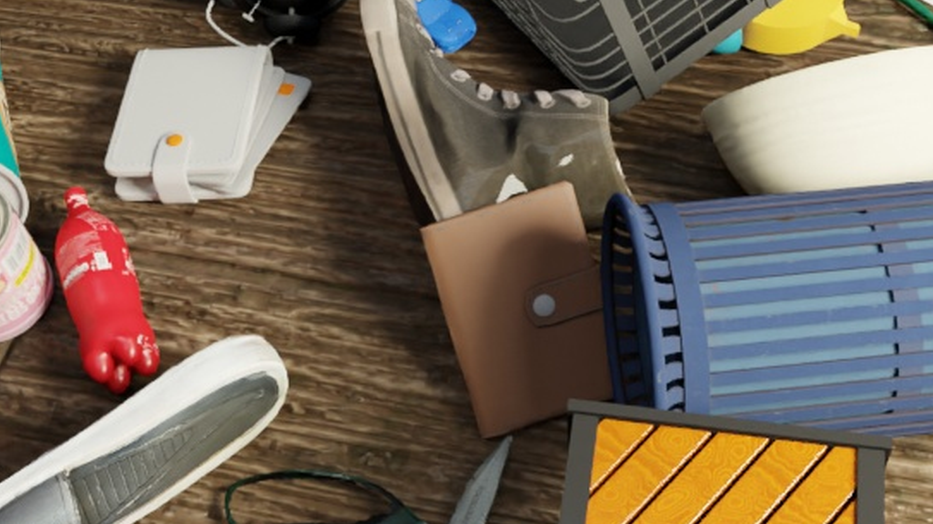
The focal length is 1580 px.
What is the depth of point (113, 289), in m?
0.900
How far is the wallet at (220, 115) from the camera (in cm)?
99.6
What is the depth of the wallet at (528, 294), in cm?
84.9
